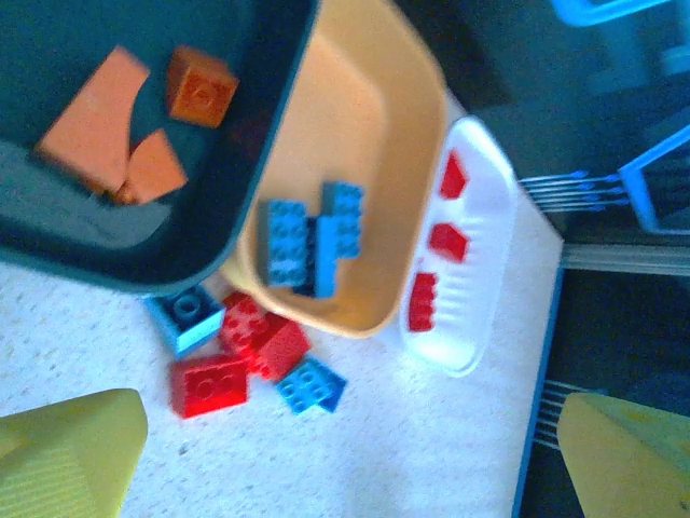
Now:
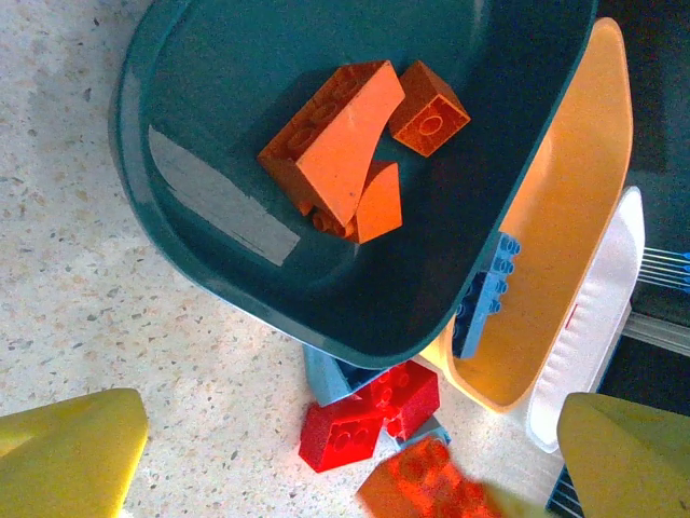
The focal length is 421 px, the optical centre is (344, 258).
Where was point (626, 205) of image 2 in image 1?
[470, 134]
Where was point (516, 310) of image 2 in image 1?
[378, 249]
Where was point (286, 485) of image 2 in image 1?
[171, 442]
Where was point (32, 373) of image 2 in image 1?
out of view
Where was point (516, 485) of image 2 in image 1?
[474, 426]
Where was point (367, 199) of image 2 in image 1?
[136, 164]
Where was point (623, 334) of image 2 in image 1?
[565, 267]
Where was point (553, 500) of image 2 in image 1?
[534, 438]
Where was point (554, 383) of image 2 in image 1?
[463, 316]
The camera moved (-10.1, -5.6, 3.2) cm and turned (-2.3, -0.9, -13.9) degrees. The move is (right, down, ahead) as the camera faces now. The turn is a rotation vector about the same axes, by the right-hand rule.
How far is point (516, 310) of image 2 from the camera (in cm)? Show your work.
Match in image 1: (378, 249)
Lens distortion: small
Without the rotation = (378, 249) rotated by (2.3, 0.9, 13.9) degrees = (388, 241)
Disparity in x = 388 − 516 = -128 px
Pixels from centre = 388 − 344 = 44 px
Depth = (focal length × move right − pixels from centre × move ahead) / disparity = (421 × (-10.1) − 44 × 3.2) / (-128) = (-4252.1 − 140.8) / (-128) = -4392.9 / (-128) = 34.3 cm
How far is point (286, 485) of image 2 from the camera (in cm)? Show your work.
Match in image 1: (171, 442)
Lens distortion: small
Without the rotation = (171, 442) rotated by (2.3, 0.9, 13.9) degrees = (145, 376)
Disparity in x = 145 − 286 = -141 px
Pixels from centre = 145 − 344 = -199 px
Depth = (focal length × move right − pixels from centre × move ahead) / disparity = (421 × (-10.1) − (-199) × 3.2) / (-141) = (-4252.1 − (-636.8)) / (-141) = -3615.3 / (-141) = 25.6 cm
